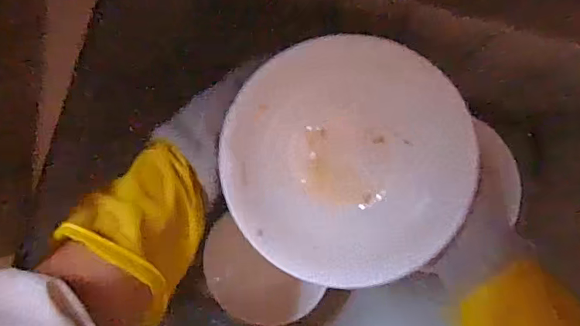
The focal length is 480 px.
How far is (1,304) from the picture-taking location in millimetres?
227

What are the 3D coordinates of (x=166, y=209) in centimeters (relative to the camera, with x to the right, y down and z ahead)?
(-8.2, 3.1, 31.4)

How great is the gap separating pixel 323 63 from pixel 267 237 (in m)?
0.138

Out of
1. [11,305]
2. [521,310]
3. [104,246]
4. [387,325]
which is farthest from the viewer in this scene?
[387,325]

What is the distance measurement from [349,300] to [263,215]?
333 millimetres

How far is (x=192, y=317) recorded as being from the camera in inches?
22.97

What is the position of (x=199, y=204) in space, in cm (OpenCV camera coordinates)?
(-6.7, 3.0, 34.9)

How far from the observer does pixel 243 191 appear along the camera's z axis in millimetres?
359

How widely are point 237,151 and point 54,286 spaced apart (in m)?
0.167

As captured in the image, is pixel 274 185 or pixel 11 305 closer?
pixel 11 305

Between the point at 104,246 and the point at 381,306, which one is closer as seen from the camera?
the point at 104,246

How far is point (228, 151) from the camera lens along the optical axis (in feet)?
1.168

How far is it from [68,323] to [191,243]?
0.121 meters

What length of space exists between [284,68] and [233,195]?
4.09 inches

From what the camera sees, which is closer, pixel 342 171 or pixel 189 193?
pixel 189 193

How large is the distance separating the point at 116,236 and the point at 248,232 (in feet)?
0.333

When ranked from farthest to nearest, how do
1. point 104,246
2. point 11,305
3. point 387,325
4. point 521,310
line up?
point 387,325
point 521,310
point 104,246
point 11,305

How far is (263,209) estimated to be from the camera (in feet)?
1.187

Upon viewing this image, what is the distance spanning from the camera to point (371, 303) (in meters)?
0.636

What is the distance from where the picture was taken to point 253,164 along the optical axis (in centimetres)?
36.3

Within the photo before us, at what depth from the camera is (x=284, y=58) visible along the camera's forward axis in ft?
1.191

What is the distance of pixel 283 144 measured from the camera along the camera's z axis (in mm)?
371

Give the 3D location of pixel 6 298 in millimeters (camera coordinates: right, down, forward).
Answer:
(-140, 67, 230)
